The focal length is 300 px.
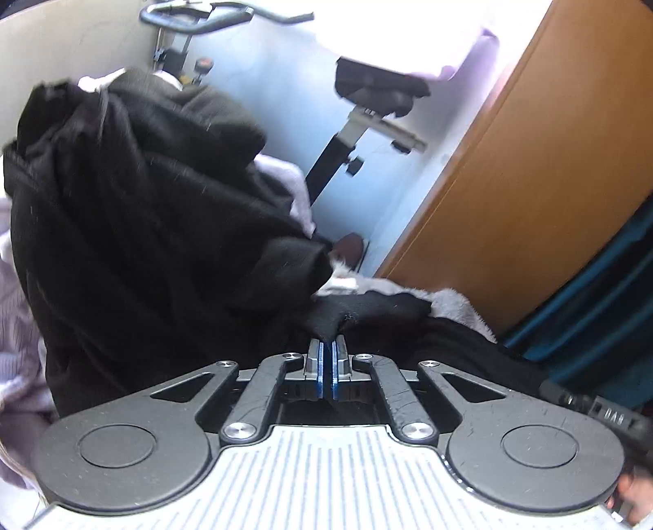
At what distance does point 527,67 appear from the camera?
0.901ft

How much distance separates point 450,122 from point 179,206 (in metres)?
0.701

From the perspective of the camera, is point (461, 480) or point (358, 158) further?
point (358, 158)

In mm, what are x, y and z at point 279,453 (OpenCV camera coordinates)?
(-9, 37, 52)

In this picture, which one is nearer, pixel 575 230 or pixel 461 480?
pixel 461 480

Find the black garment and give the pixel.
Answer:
(367,310)

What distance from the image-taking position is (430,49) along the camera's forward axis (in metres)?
0.477

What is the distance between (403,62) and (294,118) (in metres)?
0.601

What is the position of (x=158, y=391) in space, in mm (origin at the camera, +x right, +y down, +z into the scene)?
(-47, 34, 70)

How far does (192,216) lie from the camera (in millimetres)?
137

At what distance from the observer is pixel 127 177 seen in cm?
11.7

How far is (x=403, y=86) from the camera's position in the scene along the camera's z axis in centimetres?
54.8

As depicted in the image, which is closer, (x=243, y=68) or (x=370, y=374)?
(x=370, y=374)

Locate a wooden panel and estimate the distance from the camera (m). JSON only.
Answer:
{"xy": [510, 182], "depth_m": 0.370}

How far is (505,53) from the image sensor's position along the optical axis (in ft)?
1.364

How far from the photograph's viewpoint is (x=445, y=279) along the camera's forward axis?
539 mm

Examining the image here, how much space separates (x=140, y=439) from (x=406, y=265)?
535 millimetres

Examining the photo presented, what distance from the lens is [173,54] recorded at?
0.627 metres

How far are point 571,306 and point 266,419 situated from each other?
64.6 cm
